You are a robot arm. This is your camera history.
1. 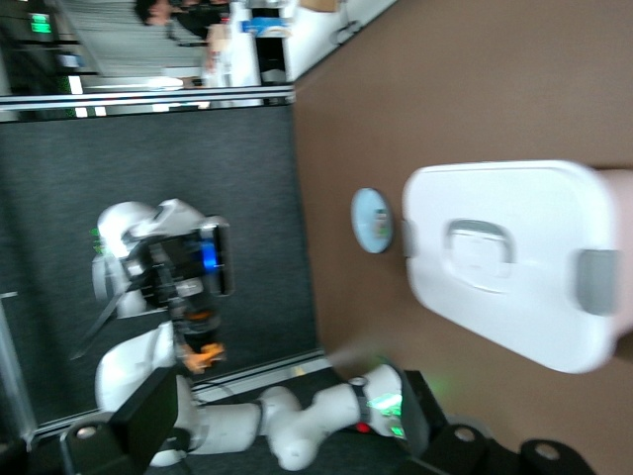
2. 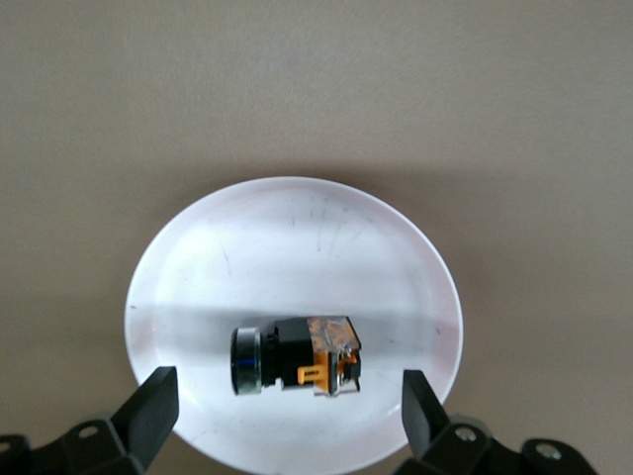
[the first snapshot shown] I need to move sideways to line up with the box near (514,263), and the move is ten inches to the right.
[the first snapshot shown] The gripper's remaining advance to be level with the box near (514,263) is twelve inches.
